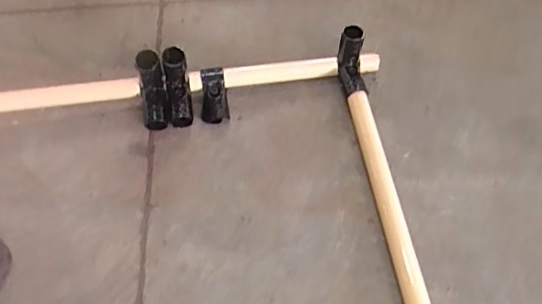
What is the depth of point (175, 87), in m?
0.711
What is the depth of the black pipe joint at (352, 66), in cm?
74.2
